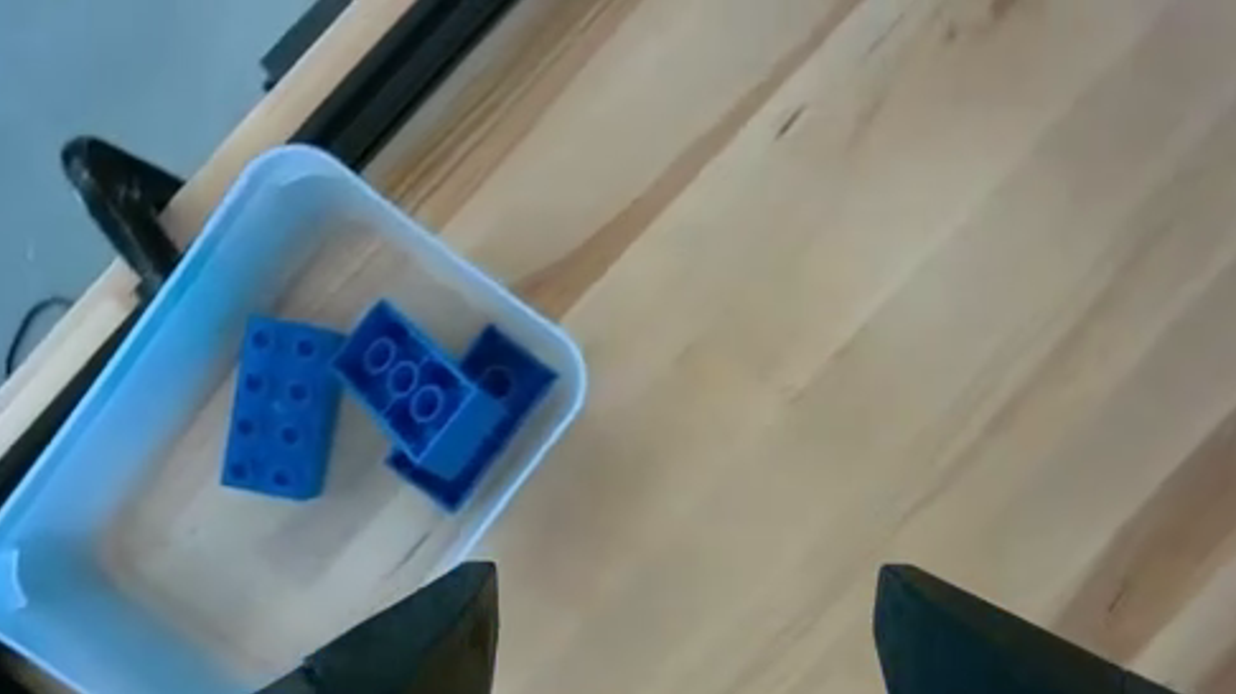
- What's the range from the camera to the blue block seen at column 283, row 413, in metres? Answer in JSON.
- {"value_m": 0.303}
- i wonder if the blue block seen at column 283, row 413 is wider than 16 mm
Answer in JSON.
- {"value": true}
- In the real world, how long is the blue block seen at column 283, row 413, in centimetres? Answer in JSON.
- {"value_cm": 6.3}
